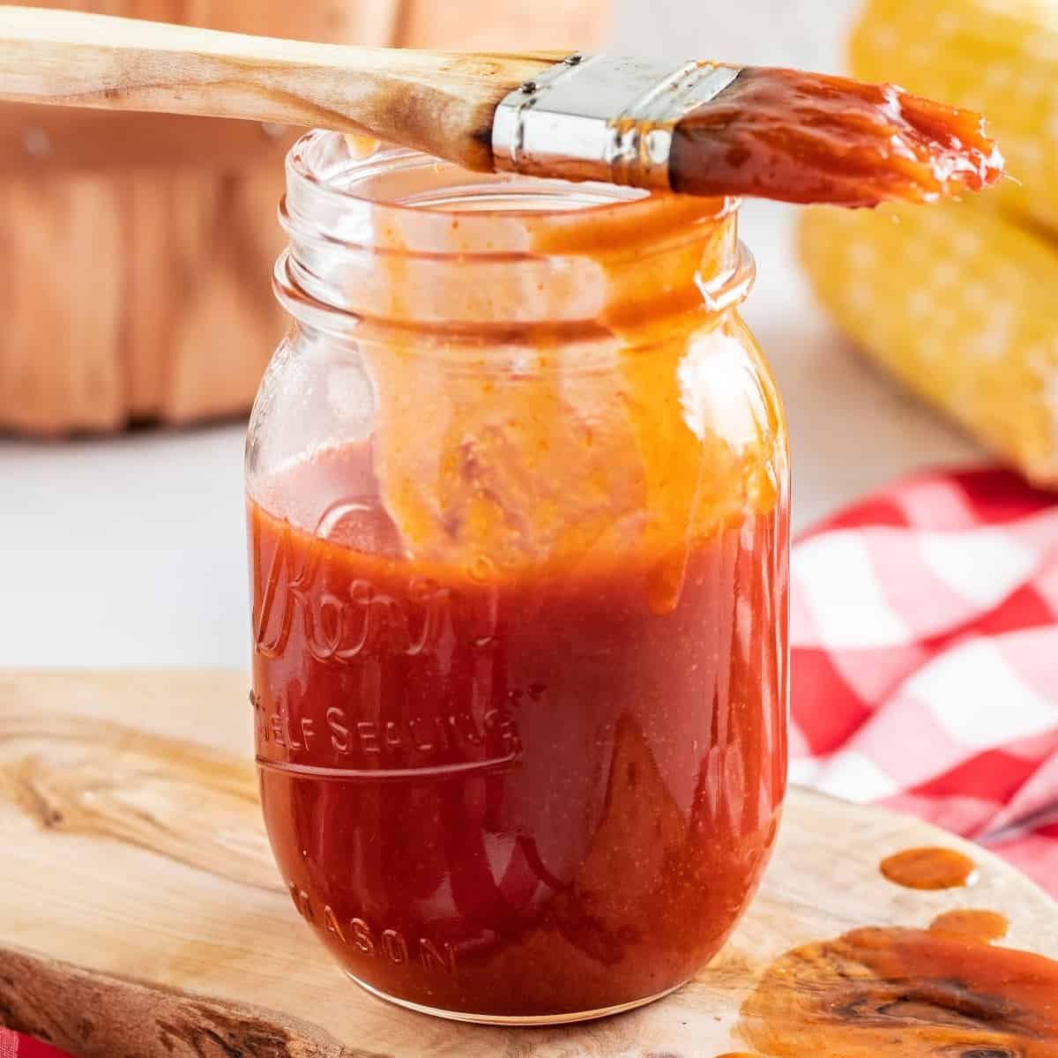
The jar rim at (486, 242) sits 40.8 cm from the camera.
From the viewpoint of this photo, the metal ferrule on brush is 38.9 cm away.
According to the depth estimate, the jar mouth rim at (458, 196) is 45.3 cm from the camera.
